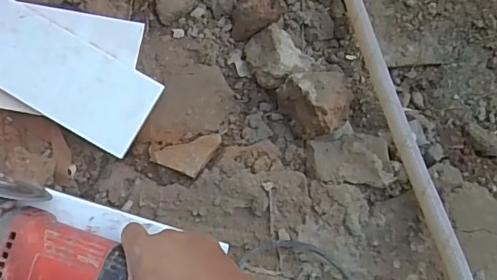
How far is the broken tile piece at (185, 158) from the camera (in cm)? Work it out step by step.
Opposite edges: (150, 159), (221, 138)
Real size ≈ 8.6 cm
Size in the image = √((221 - 150)² + (159 - 138)²) = 74 px
Focal length ≈ 480 px
Distance from the camera = focal length · real size / size in the image = 480 · 8.6 / 74 = 55.8 cm
